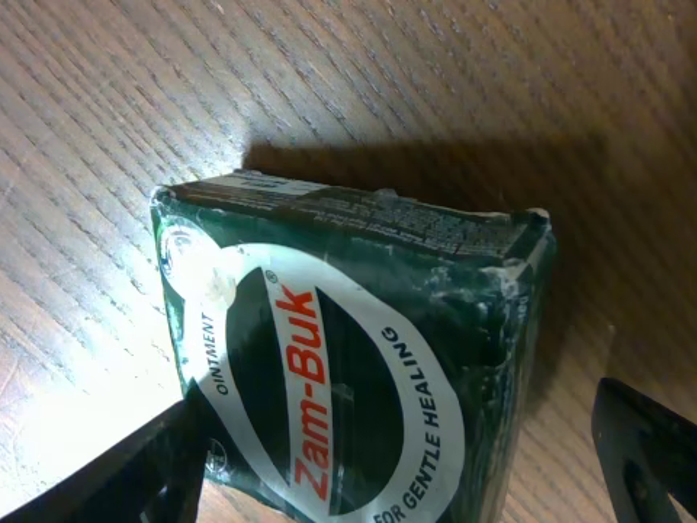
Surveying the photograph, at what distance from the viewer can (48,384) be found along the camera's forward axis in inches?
5.09

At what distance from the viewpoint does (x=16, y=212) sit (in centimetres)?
11.3

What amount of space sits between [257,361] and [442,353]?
32mm

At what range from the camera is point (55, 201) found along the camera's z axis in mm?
110

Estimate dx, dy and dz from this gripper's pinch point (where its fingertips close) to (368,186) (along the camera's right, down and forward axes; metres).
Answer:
(-0.003, -0.050, 0.001)

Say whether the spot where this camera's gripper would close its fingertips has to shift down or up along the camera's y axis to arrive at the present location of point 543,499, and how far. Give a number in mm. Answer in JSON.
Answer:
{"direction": "down", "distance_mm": 25}

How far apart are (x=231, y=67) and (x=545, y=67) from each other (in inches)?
2.32

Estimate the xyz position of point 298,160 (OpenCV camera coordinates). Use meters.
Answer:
(-0.010, -0.020, 0.096)

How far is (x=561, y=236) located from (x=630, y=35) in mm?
37

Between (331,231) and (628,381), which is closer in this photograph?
(331,231)

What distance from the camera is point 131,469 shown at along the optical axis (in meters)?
0.07

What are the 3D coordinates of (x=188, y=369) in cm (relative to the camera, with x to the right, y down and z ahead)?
(-2.9, 2.0, 8.8)

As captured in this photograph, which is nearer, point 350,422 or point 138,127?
point 350,422

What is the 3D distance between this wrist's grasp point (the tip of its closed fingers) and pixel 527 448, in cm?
4.0

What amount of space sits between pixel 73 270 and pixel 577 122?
115 millimetres

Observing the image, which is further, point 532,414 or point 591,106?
point 532,414

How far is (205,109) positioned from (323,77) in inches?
0.98

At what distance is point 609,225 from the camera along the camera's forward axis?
89 mm

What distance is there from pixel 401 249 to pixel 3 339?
116mm

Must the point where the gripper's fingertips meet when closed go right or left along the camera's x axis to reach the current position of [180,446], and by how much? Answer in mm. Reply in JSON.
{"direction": "left", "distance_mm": 35}

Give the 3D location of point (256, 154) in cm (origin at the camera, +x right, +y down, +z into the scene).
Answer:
(-1.9, -2.2, 9.7)

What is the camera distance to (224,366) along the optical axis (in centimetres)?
8.4

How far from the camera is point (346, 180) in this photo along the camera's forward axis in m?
0.10

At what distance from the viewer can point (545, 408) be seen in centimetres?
10.5

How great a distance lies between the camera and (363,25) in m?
0.09
